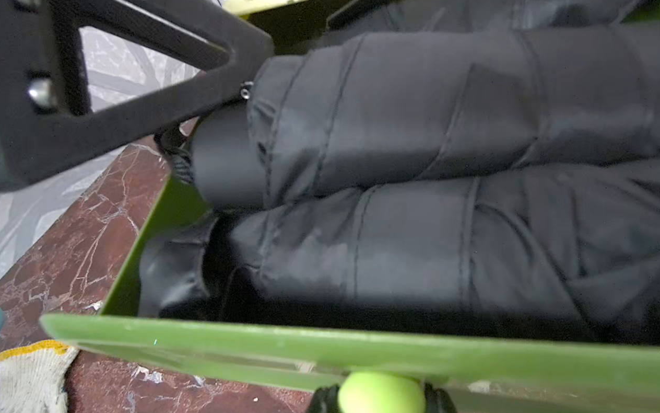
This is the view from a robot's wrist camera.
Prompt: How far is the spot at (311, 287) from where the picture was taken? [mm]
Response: 96 mm

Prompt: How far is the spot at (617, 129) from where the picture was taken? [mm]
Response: 81 mm

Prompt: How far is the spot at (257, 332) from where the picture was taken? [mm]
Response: 80 mm

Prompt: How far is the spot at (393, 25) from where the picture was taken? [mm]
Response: 134 mm

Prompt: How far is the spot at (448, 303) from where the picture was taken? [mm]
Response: 79 mm

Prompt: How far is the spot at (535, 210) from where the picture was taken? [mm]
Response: 77 mm

